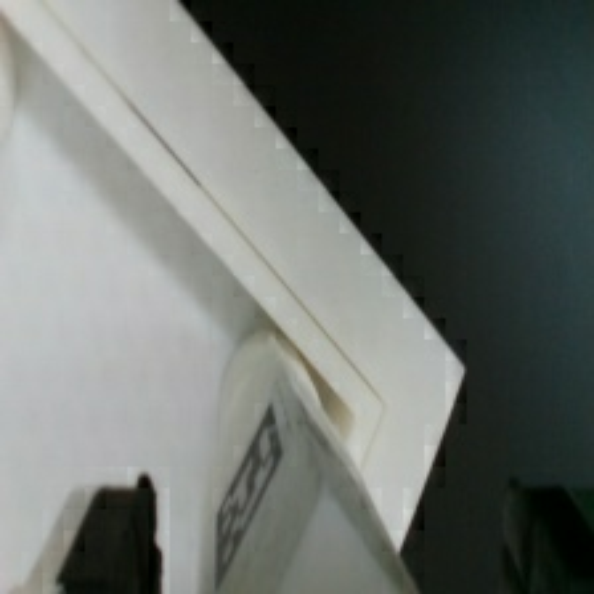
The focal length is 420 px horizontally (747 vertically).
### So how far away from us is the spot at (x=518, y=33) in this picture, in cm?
That's 16.1 cm.

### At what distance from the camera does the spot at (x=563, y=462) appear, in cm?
It's 18.1 cm away.

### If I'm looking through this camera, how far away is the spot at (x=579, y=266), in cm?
Around 17.4 cm.

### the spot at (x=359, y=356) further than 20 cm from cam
No

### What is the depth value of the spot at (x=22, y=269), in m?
Close to 0.135 m.

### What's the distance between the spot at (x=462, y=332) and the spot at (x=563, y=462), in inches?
~2.4 in

